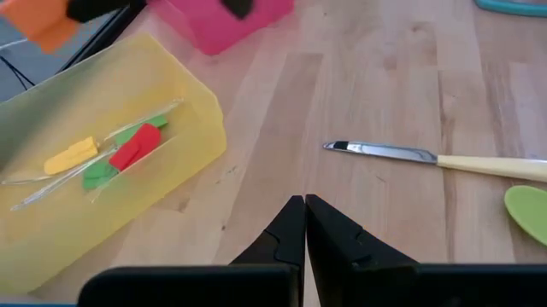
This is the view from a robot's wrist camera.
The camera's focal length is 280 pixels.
Which is closer to where the photo was taken from, the green spatula at (101,174) or the spot at pixel (139,114)? The green spatula at (101,174).
What distance separates the spot at pixel (285,153) from the camera? 29.5 cm.
Estimate the camera's range to the red spatula at (138,146). 30.1 cm.
Please report the distance between the lens and the yellow spatula at (72,154). 31.9 cm.
How far from the red spatula at (138,146) is the yellow spatula at (72,154)? 8.9 cm.
